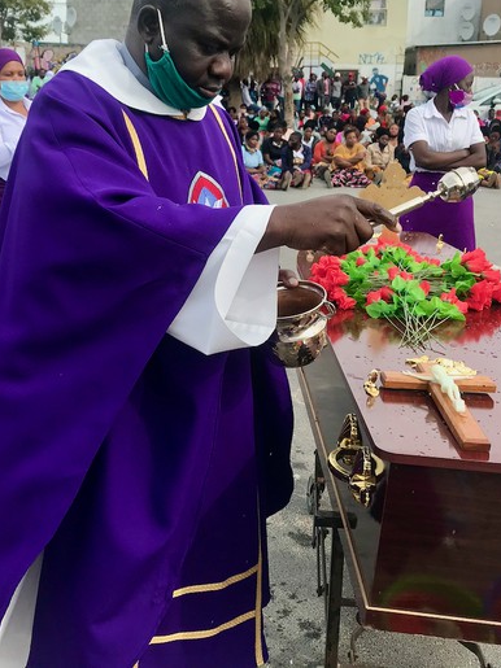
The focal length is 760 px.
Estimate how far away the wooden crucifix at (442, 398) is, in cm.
220.1
